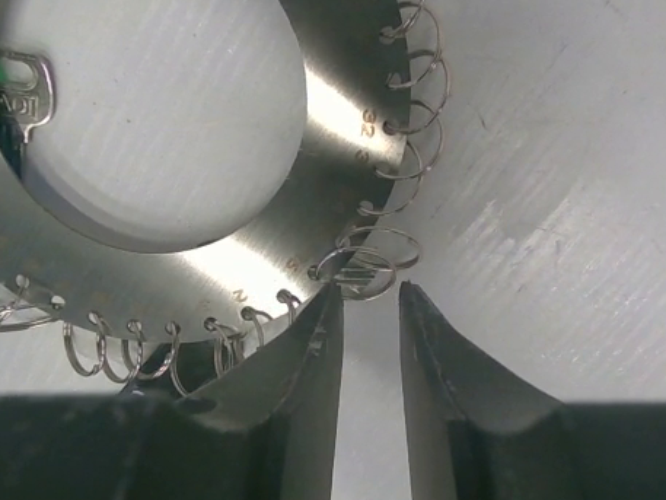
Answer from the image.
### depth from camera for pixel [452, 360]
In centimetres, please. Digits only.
9.2

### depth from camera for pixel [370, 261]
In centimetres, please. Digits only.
17.0

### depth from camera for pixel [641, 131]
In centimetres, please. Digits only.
15.1

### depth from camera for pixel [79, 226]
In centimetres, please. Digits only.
17.5

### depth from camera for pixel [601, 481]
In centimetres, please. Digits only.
3.0

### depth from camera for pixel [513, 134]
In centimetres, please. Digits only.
15.6

